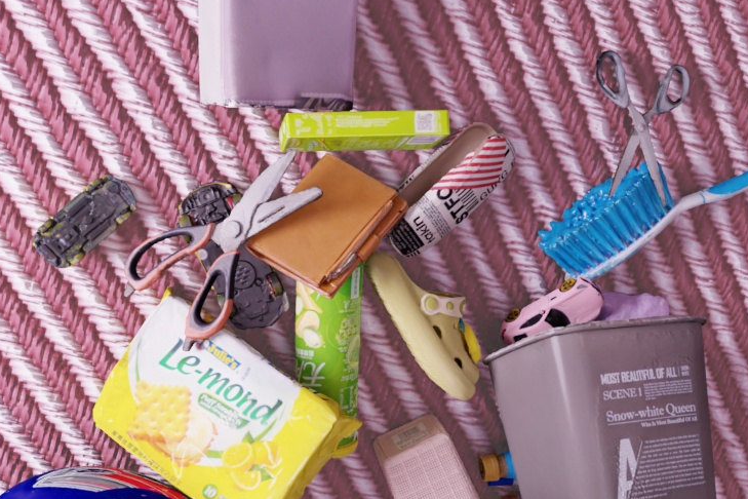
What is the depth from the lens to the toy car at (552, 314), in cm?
103.4
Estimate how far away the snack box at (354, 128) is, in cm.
92.2
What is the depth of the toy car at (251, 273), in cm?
94.6
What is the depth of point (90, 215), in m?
0.893
